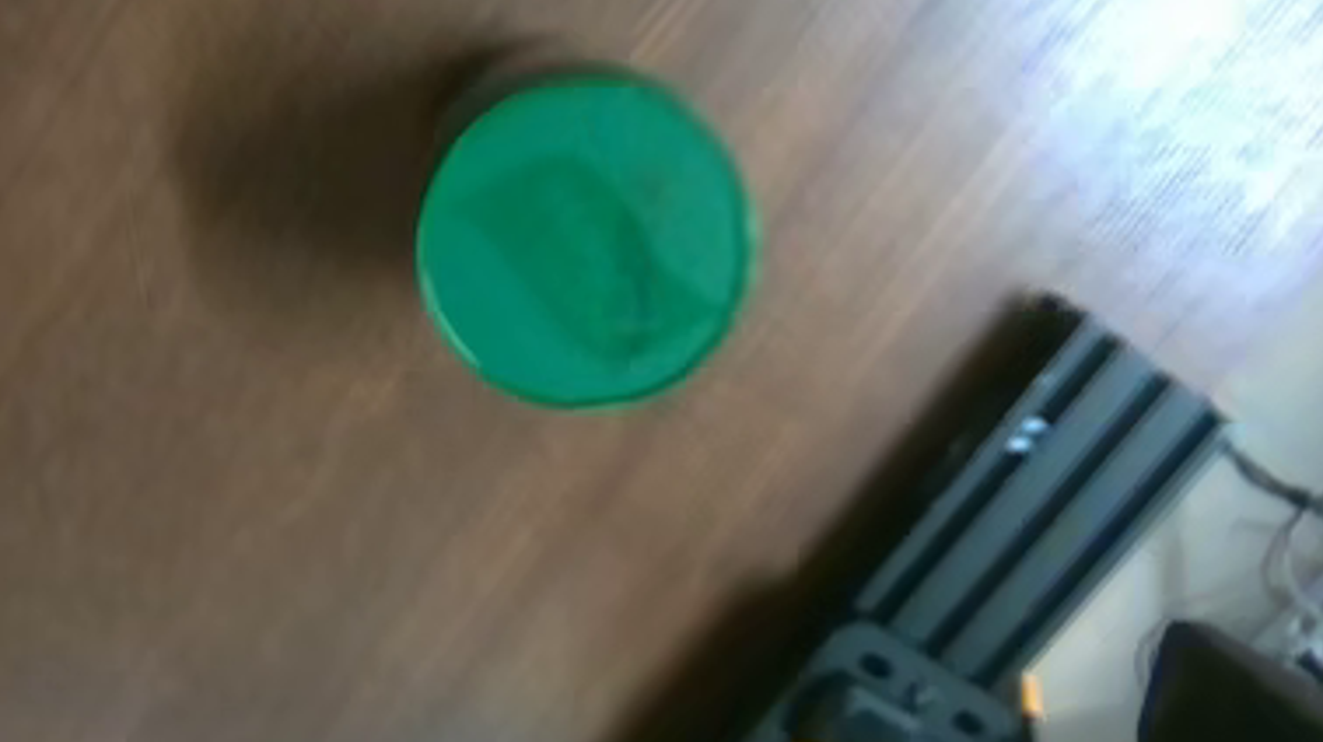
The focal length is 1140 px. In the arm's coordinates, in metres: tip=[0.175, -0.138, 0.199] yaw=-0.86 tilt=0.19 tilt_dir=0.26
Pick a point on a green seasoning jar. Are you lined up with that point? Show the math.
Green seasoning jar: pixel (586, 215)
Where the gripper would land: (512, 280)
Gap right in the image: about 0.015 m
Gap up in the image: about 0.012 m
Image right, in the arm's axes = (cos(yaw), sin(yaw)) = (cos(-0.86), sin(-0.86)) = (0.652, -0.758)
Image up, in the arm's axes = (-sin(yaw), cos(yaw)) = (0.758, 0.652)
Move = gap right * image right + gap up * image up = 0.015 * (0.652, -0.758) + 0.012 * (0.758, 0.652) = (0.019, -0.004) m
Goal = tip + move = (0.175, -0.138) + (0.019, -0.004) = (0.194, -0.142) m
Distance to move = sqrt(0.019^2 + (-0.004)^2) = 0.019 m
Lined up (within 0.02 m)? 0.019 < 0.02, so yes
